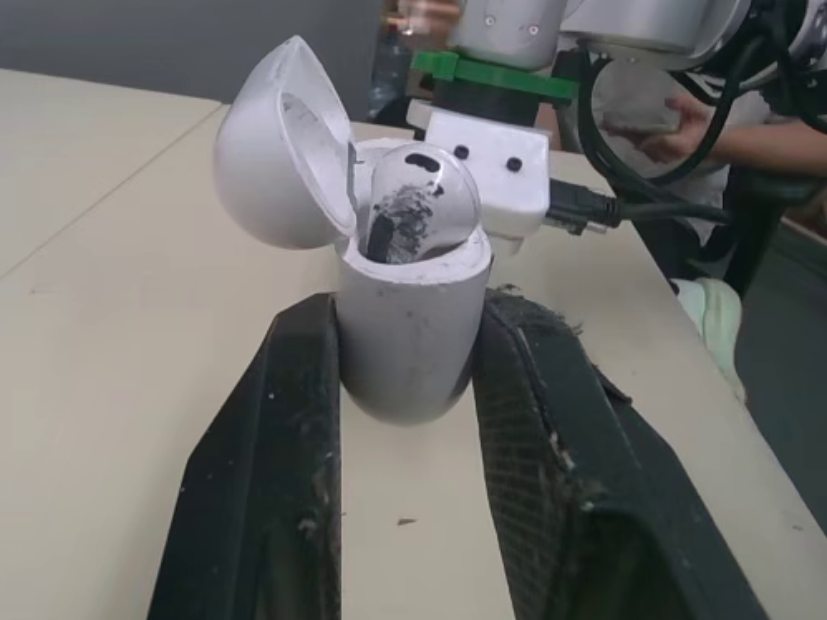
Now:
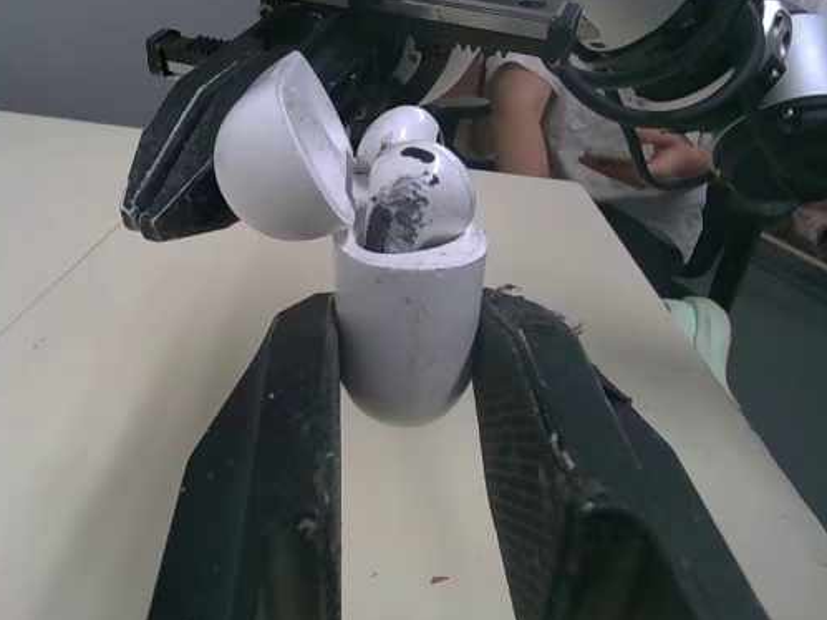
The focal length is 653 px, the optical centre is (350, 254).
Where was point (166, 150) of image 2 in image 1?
moved
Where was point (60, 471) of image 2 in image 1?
[58, 425]
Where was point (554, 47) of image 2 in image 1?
moved
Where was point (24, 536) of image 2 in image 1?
[18, 487]
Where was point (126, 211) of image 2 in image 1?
moved
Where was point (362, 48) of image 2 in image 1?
moved
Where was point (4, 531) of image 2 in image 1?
out of view
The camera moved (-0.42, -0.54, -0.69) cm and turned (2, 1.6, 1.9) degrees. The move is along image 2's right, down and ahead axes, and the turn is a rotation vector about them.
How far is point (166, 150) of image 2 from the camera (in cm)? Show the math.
Match in image 1: it moved, so can't triangulate
Estimated depth ≈ 11.1 cm
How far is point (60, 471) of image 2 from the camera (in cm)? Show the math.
Match in image 1: (58, 425)
Lens distortion: small
Without the rotation = (58, 425) rotated by (-2, -1.6, -1.9) degrees = (39, 462)
Parallax in x = 39 - 60 = -21 px
Pixels from centre = 39 - 350 = -311 px
Depth = (focal length · move right - pixels from centre · move ahead) / parallax = (653 · (-0.42) - (-311) · (-0.69)) / (-21) = (-274.26 - 214.59) / (-21) = -488.85 / (-21) = 23.3 cm
